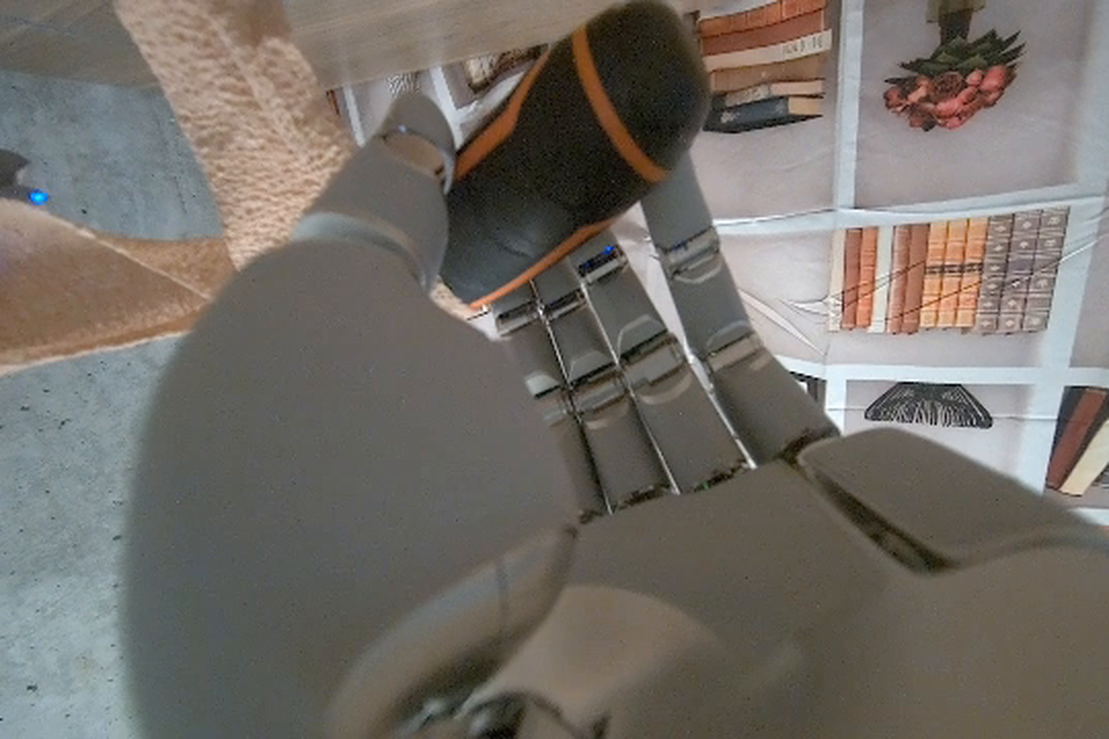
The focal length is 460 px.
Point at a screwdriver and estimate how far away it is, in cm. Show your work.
Pixel: (569, 132)
Endpoints: (508, 97), (624, 213)
Apparent size = sqrt((624 - 508)^2 + (213 - 97)^2) = 164 px
Actual size: about 3.6 cm
Distance = focal length * actual size / apparent size = 460 * 3.6 / 164 = 10.1 cm
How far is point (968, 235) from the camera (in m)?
0.44
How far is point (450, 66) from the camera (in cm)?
63.1
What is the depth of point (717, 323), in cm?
12.2
